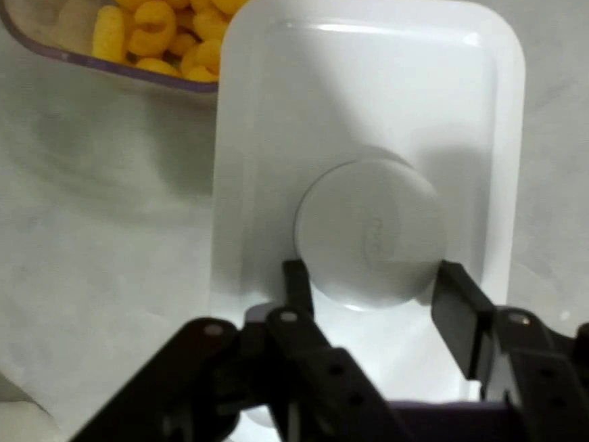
- Cropping away the lower part of the picture bit by bit, which of the raised round button at [370, 222] or the white lid at [388, 86] is the last to remain? Answer in JSON.
- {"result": "the white lid"}
- If the white lid at [388, 86] gets towed away from the middle of the image, which side goes first, left or right? Answer in JSON.
- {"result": "right"}
